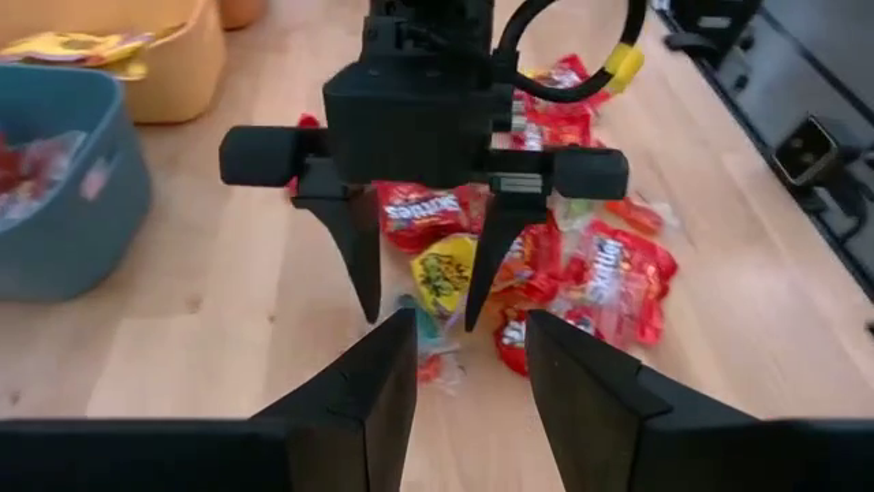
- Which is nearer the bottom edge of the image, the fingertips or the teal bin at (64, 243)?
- The fingertips are nearer the bottom of the image than the teal bin at (64, 243).
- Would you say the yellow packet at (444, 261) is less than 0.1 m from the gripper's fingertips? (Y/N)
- N
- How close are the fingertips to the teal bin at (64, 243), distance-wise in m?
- Around 0.258 m, I'd say.
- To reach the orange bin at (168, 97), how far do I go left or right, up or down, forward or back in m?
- It's 0.232 m to the left, 0.050 m up and 0.279 m forward.
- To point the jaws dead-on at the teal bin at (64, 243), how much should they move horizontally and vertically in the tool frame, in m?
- To line the gripper up with the teal bin at (64, 243) in its own frame, it should move 0.220 m to the left and 0.024 m down.
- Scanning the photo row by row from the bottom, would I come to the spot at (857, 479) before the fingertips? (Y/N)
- Y.
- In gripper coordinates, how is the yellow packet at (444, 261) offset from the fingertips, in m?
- In gripper coordinates, the offset from the fingertips to the yellow packet at (444, 261) is 0.008 m to the left, 0.048 m down and 0.166 m forward.
